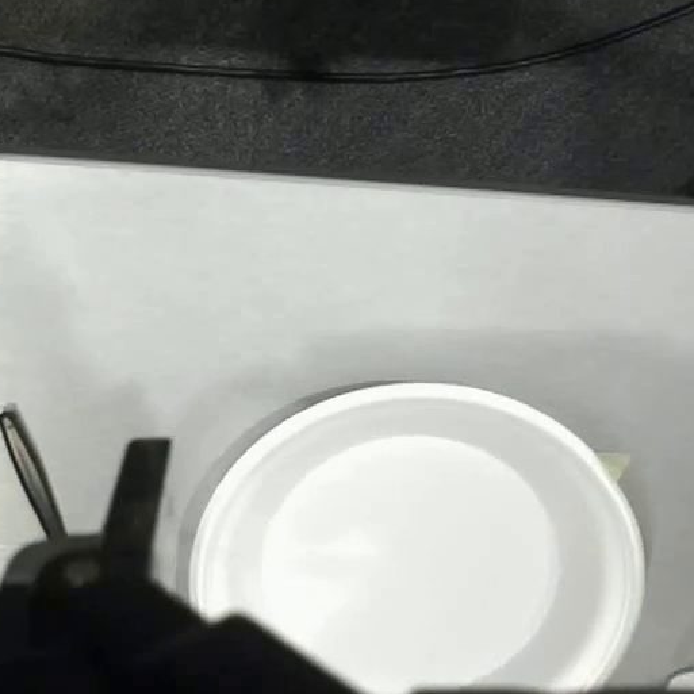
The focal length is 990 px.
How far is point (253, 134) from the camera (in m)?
1.235
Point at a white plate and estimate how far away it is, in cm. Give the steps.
Position in the image: (418, 537)
Endpoints: (192, 551), (638, 530)
Size in the image = √((638 − 192)² + (551 − 530)²) = 446 px
Physical size ≈ 21.9 cm
Distance from the camera = focal length × physical size ÷ size in the image = 990 × 21.9 ÷ 446 = 48.6 cm
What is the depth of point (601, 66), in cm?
119.5
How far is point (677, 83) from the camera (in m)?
1.197
